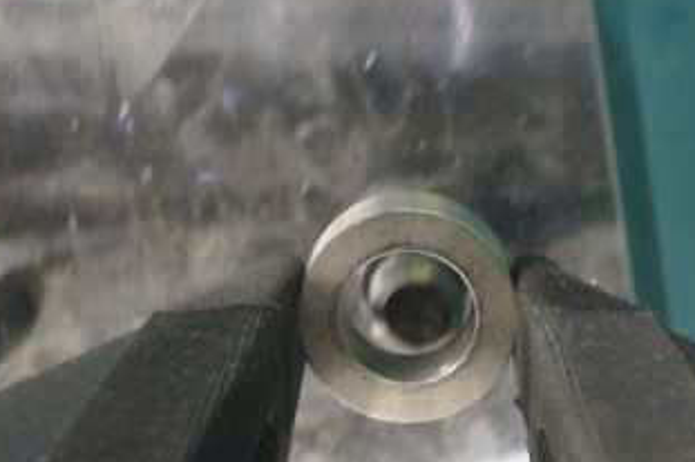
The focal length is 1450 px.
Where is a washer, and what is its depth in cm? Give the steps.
Location: (396, 382)
Opposite edges: (410, 188), (410, 422)
Size in pixels = 422 - 188 = 234 px
True size ~ 2.7 cm
Distance = focal length * true size / size in pixels = 1450 * 2.7 / 234 = 16.7 cm
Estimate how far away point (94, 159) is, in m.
0.23
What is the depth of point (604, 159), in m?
0.23
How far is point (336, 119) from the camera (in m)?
0.23
